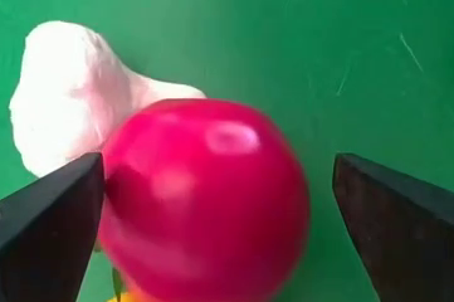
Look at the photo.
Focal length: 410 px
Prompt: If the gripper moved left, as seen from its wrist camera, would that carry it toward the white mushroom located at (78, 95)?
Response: yes

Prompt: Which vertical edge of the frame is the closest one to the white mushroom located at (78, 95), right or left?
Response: left

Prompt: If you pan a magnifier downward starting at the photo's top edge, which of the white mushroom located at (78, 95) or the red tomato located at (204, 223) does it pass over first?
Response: the white mushroom

